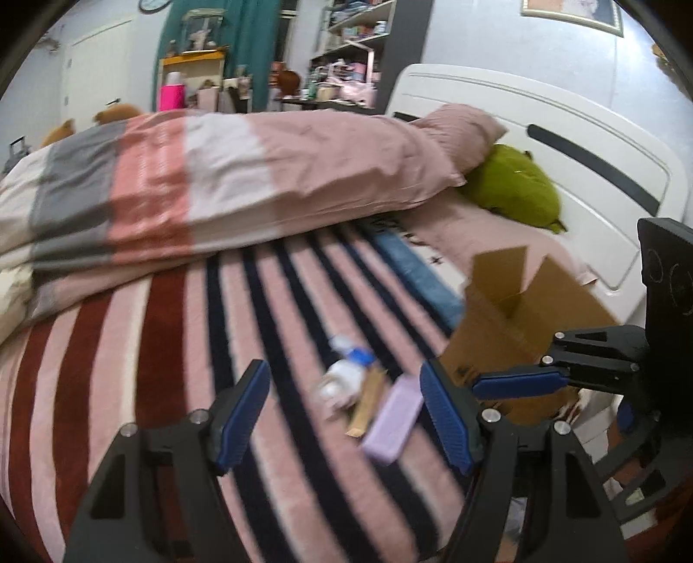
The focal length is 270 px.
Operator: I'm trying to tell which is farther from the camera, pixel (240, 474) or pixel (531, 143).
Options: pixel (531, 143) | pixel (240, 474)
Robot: pixel (531, 143)
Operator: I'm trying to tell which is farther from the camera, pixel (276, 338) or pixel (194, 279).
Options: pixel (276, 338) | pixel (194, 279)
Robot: pixel (194, 279)
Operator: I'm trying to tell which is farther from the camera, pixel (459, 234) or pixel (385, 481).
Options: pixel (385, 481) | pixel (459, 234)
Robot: pixel (459, 234)
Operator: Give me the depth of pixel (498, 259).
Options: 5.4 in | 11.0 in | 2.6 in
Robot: 11.0 in
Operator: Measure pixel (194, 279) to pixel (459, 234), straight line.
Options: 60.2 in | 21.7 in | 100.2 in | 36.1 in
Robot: 21.7 in
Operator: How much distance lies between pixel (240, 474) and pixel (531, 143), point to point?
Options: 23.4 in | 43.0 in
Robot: 43.0 in
